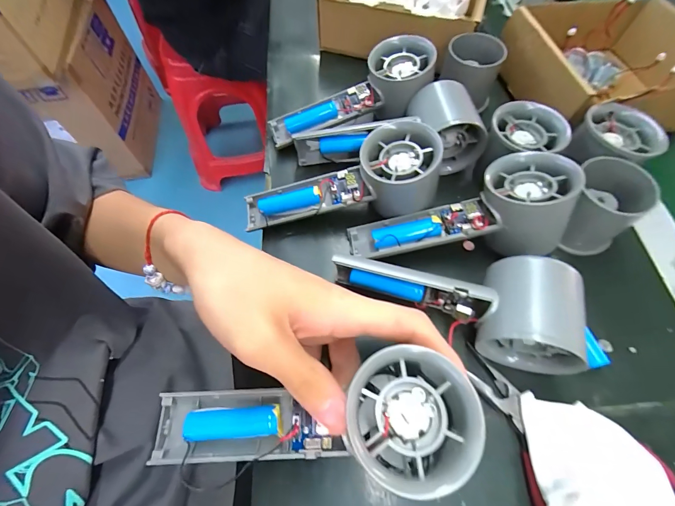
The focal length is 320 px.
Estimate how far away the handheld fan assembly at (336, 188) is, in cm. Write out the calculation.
Endpoints: (244, 198), (438, 179)
Real span: about 15.6 cm
Apparent span = sqrt((438 - 244)^2 + (198 - 179)^2) = 195 px
Distance = focal length * real span / apparent span = 320 * 15.6 / 195 = 25.6 cm
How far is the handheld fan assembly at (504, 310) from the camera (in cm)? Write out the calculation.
Endpoints: (336, 281), (583, 284)
Real span: about 16.1 cm
Apparent span = sqrt((583 - 336)^2 + (284 - 281)^2) = 247 px
Distance = focal length * real span / apparent span = 320 * 16.1 / 247 = 20.9 cm
